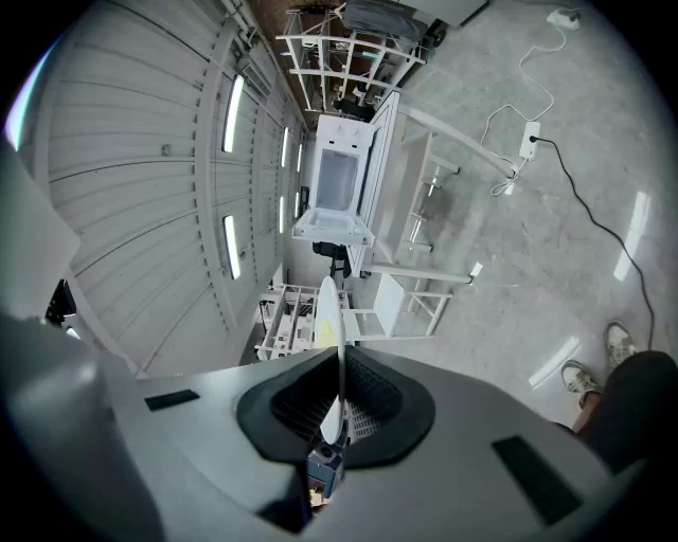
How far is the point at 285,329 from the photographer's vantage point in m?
3.34

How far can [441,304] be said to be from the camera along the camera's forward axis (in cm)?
104.3

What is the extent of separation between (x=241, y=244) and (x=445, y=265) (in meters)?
4.10

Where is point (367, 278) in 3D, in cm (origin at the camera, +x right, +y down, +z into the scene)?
(53.4, 16.1, 327.4)

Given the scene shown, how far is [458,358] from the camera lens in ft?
2.84

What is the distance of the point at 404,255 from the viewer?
5.789ft

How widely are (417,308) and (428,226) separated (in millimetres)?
788

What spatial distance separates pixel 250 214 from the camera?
376.5cm

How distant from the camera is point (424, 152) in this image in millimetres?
565

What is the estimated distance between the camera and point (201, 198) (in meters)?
1.83

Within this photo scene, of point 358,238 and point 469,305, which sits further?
point 469,305

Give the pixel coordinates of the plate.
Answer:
[327,308]

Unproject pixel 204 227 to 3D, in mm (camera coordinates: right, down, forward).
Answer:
(-2187, -710, 2064)

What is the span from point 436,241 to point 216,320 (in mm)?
3908

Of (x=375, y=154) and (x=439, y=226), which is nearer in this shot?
(x=375, y=154)

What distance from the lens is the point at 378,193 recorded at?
57.5cm

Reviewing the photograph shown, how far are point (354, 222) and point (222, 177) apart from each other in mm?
3191

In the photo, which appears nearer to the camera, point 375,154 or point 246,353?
point 375,154
